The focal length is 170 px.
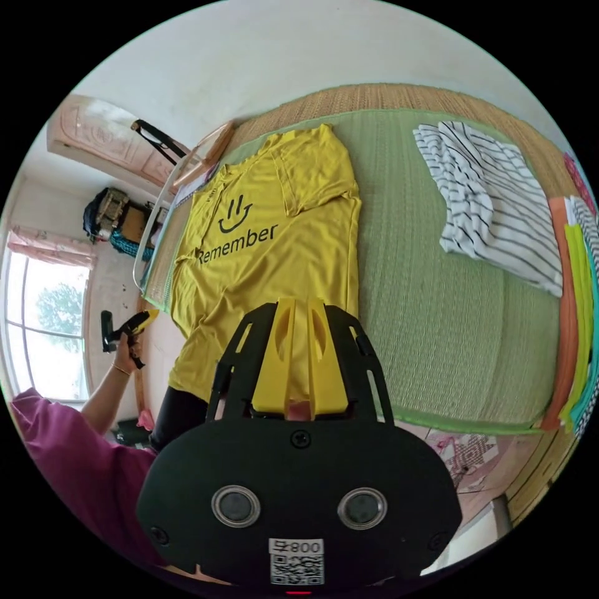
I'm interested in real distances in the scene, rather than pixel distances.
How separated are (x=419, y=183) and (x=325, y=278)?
0.252 m

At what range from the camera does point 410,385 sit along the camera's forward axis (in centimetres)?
19.7

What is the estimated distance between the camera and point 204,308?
0.407m

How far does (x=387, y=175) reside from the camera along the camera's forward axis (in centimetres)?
25.4

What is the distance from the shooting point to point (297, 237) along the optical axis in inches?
12.31

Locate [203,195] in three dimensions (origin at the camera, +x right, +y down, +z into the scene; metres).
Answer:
(-0.391, -0.433, 0.546)

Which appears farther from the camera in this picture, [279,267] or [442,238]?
[279,267]

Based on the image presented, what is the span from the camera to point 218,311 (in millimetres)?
371

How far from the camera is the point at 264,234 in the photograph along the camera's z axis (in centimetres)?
35.7

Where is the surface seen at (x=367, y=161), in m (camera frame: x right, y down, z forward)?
(0.136, -0.296, 0.274)

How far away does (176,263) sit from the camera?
52.3 centimetres

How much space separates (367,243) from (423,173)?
19.1 cm

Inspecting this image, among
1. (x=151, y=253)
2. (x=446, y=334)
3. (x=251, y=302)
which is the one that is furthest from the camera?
(x=151, y=253)

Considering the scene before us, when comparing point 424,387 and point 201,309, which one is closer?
point 424,387

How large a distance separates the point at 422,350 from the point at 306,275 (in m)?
0.214

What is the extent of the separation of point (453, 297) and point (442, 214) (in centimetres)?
13.7

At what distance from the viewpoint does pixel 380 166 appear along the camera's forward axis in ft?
0.853

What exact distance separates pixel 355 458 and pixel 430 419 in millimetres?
240

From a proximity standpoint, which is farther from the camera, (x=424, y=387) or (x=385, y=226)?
(x=385, y=226)

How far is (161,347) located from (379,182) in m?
2.530

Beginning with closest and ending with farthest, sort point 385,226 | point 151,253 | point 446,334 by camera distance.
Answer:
1. point 446,334
2. point 385,226
3. point 151,253

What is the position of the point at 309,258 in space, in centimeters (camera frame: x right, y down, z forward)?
(1.4, -8.0, 29.3)

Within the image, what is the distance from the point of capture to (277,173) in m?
0.367
